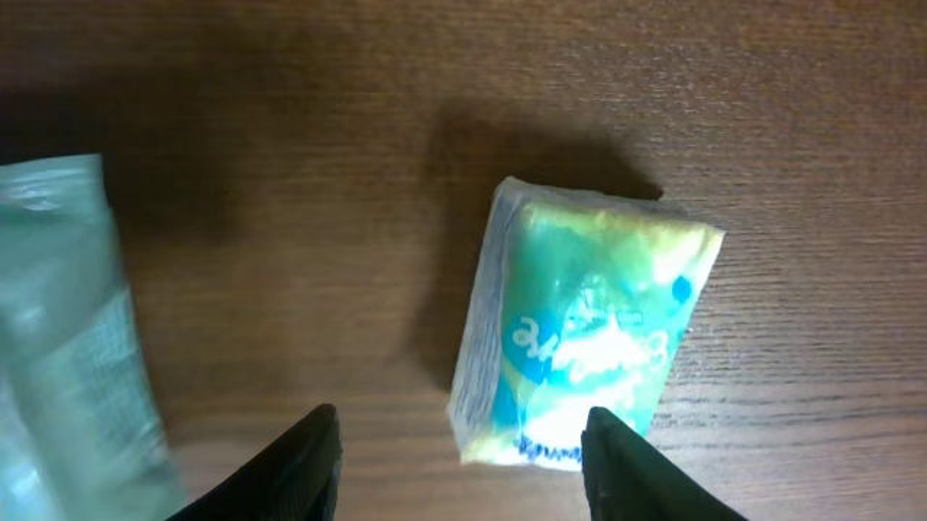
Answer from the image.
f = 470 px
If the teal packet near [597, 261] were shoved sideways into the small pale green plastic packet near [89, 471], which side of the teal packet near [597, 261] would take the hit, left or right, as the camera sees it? left
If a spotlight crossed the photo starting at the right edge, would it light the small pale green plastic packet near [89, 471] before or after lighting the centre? after
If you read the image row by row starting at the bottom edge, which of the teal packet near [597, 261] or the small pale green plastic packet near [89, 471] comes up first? the small pale green plastic packet
